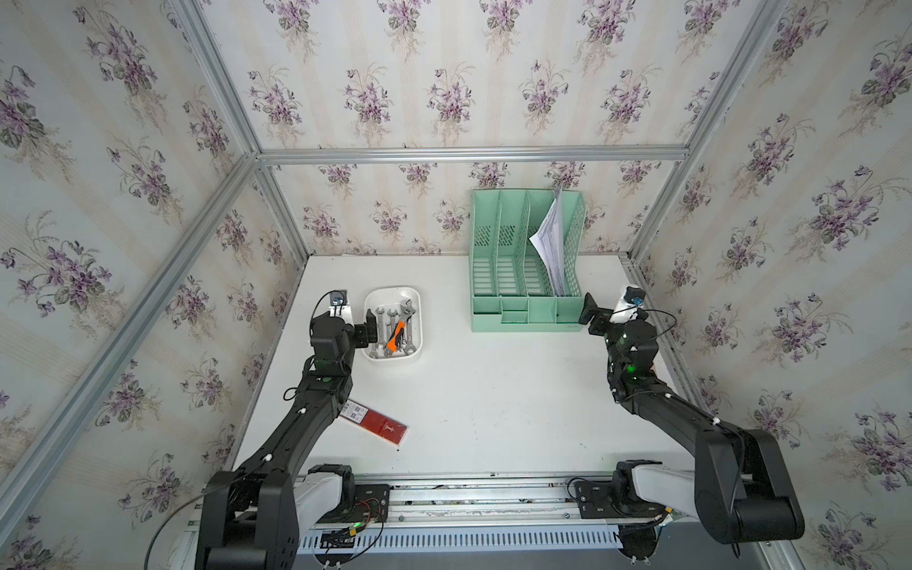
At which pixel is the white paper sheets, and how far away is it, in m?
(547, 237), 0.909 m
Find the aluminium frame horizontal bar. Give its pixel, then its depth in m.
(321, 151), 0.974 m
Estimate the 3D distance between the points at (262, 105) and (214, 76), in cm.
10.7
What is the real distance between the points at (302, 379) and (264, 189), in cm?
65.5
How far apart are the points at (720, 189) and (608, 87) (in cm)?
38.8
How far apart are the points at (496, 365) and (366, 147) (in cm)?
70.7
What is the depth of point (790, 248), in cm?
71.6
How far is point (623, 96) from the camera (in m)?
0.89
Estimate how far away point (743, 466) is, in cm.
46.8
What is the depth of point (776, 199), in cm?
74.5
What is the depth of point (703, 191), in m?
0.96
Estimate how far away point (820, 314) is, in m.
0.66
